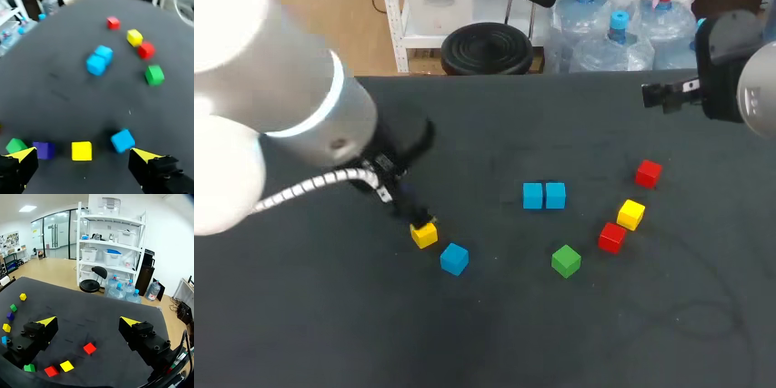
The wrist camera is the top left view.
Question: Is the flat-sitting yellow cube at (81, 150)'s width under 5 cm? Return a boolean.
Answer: true

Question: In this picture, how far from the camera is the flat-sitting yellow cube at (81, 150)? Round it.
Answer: 19 cm

